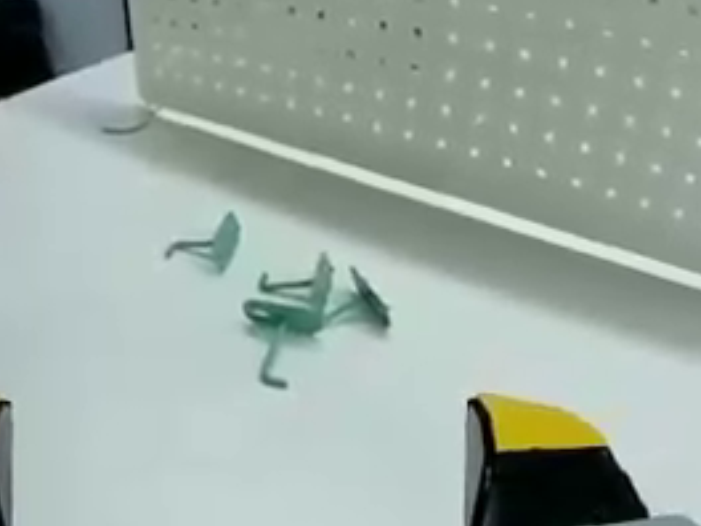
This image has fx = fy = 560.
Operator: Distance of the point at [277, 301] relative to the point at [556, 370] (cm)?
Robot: 16.6 cm or so.
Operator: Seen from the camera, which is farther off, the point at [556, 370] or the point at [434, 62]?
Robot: I'd go with the point at [434, 62].
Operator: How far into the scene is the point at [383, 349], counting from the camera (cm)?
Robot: The point at [383, 349] sits about 30.4 cm away.
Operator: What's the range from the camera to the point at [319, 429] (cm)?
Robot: 26.0 cm, roughly.
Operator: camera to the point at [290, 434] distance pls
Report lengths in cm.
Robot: It's roughly 25.6 cm from the lens.
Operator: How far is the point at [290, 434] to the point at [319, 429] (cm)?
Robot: It's about 1.4 cm.
